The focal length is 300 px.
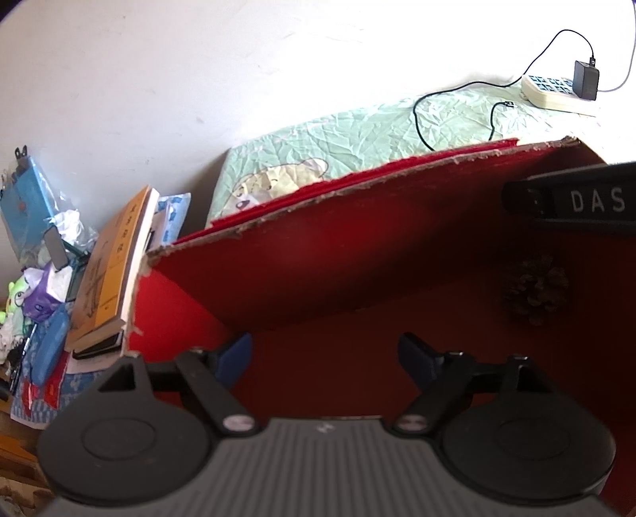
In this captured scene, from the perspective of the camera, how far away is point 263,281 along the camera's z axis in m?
0.20

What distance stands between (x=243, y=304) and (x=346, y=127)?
346 millimetres

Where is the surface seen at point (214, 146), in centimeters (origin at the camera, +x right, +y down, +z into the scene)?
(-21.4, -22.2, 49.7)

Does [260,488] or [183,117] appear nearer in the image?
[260,488]

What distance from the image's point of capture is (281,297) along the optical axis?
0.21 meters

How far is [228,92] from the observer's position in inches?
16.53

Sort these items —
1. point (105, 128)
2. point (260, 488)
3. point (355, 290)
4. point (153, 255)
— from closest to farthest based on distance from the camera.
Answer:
point (260, 488) → point (153, 255) → point (355, 290) → point (105, 128)

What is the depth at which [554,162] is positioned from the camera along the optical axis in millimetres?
143

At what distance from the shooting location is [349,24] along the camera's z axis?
351mm

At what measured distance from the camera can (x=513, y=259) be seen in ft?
0.70

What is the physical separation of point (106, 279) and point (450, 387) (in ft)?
1.38

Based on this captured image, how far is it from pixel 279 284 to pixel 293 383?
0.280 feet

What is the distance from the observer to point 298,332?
24.9cm

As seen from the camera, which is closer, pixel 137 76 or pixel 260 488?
pixel 260 488

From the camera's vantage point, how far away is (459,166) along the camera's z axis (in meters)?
0.14

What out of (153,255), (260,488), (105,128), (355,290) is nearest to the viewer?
(260,488)

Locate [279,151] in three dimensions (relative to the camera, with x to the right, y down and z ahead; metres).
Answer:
(-0.078, -0.179, 0.442)

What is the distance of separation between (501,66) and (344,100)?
326 millimetres

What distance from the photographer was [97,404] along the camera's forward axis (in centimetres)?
5.2

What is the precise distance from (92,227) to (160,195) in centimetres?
23.7

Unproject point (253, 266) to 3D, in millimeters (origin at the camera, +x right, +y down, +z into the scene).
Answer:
(-47, 1, 182)

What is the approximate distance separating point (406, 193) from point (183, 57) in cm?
45.1

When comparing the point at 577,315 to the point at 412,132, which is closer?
the point at 577,315
